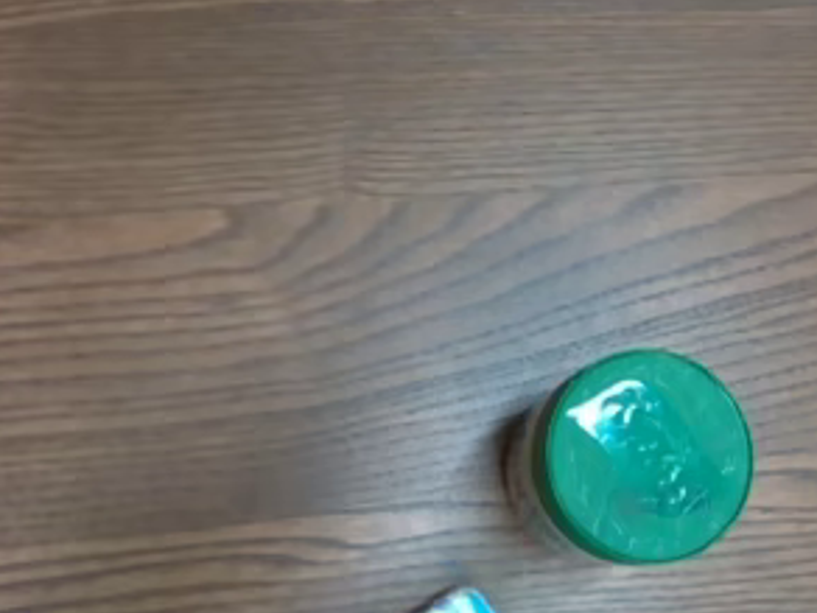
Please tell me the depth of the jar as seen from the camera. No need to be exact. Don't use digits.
Twenty-seven centimetres
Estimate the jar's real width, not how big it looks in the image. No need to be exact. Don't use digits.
Seven centimetres
